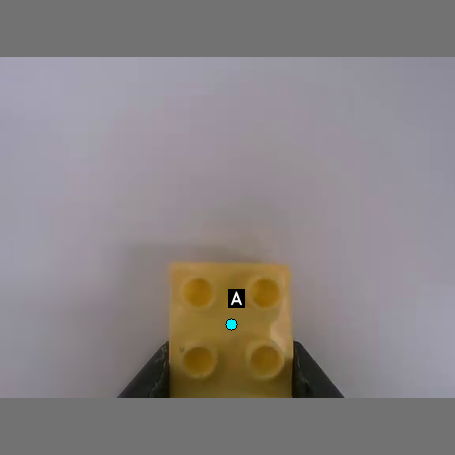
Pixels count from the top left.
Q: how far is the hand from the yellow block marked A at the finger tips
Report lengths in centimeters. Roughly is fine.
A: 2 centimeters
